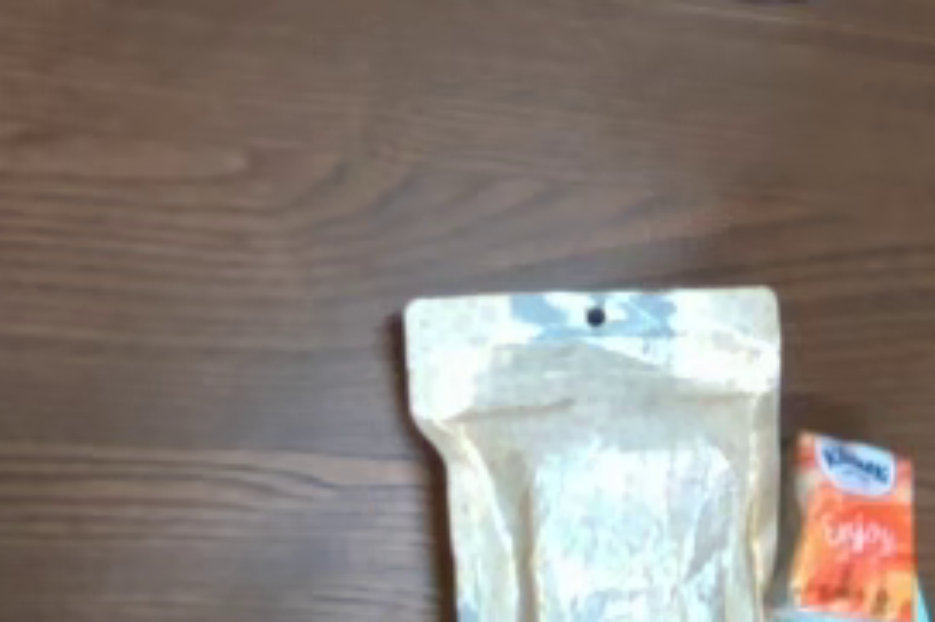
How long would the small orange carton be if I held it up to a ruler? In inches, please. 2.8 inches.
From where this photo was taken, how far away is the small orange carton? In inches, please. Maybe 17.2 inches.
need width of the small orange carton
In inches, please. Looks like 1.8 inches.
